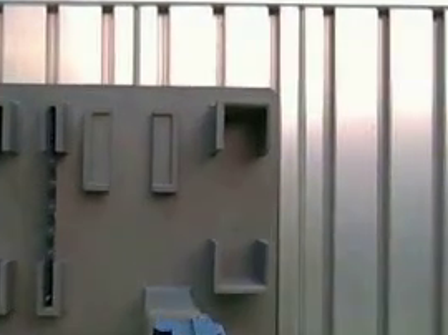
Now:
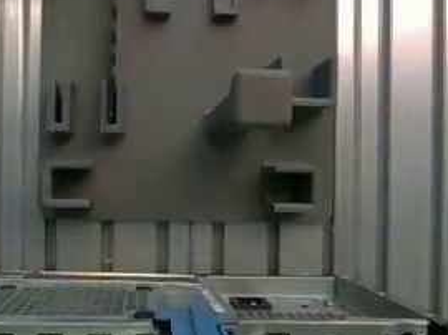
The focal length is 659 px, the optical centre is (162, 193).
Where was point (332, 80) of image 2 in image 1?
[270, 259]
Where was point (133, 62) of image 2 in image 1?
[73, 237]
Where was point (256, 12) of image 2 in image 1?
[195, 186]
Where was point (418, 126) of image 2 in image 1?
[363, 295]
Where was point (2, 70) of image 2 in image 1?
out of view
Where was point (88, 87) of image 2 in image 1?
[28, 262]
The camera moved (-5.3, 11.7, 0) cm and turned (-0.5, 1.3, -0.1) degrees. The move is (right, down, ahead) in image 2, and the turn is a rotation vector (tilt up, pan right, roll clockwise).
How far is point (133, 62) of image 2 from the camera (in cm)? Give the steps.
In image 1: (73, 237)
Lens distortion: small
Corrected for the turn = (73, 237) rotated by (0.5, -1.3, 0.1) degrees = (58, 231)
Parallax in y = 231 - 62 = 169 px
Pixels from centre = 231 - 193 = 38 px
Depth = (focal length · move down - pixels from centre · move ahead) / parallax = (659 · 11.7 - 38 · 0) / 169 = (7710.3 - 0) / 169 = 7710.3 / 169 = 45.6 cm
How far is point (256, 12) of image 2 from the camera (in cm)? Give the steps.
In image 1: (195, 186)
Lens distortion: small
Corrected for the turn = (195, 186) rotated by (0.5, -1.3, 0.1) degrees = (180, 180)
Parallax in y = 180 - 12 = 168 px
Pixels from centre = 180 - 193 = -13 px
Depth = (focal length · move down - pixels from centre · move ahead) / parallax = (659 · 11.7 - (-13) · 0) / 168 = (7710.3 - 0) / 168 = 7710.3 / 168 = 45.9 cm
